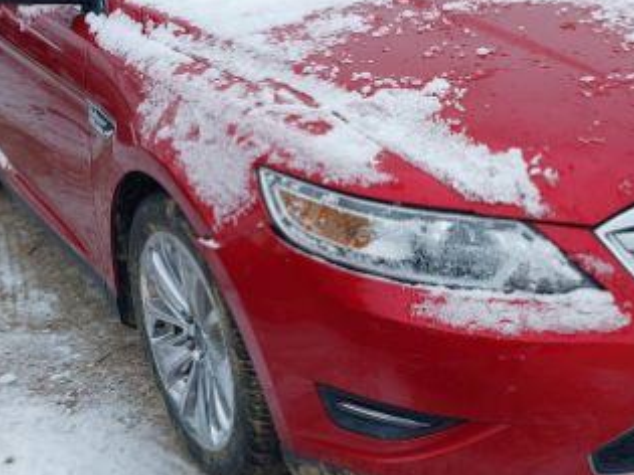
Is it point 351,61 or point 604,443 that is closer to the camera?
point 604,443

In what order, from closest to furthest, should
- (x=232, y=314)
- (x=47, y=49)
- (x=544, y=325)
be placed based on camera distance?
(x=544, y=325) → (x=232, y=314) → (x=47, y=49)

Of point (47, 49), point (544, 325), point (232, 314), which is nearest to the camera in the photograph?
point (544, 325)

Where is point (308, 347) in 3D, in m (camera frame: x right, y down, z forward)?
(-0.01, 0.22, 2.05)

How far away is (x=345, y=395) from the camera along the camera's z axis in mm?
2056

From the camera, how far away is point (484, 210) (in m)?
1.89

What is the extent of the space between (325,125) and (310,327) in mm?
422

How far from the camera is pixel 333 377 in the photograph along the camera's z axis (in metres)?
2.04

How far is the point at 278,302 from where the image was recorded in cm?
208

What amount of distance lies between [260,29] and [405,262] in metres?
0.95

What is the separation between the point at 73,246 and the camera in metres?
3.35

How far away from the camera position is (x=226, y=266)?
7.17ft

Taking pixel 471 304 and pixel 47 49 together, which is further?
pixel 47 49

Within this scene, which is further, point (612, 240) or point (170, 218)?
point (170, 218)

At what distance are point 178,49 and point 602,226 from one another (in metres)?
1.24

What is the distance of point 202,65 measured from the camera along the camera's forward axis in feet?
8.09

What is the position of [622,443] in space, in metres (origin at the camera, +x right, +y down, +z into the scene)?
(0.60, 0.41, 1.92)

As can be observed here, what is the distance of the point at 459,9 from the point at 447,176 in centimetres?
91

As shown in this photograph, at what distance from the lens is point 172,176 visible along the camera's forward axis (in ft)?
7.73

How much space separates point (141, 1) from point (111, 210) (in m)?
0.60

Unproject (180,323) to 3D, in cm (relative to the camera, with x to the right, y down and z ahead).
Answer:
(-35, 22, 264)

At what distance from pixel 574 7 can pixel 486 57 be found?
508 mm

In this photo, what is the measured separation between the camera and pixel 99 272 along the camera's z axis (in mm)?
3135
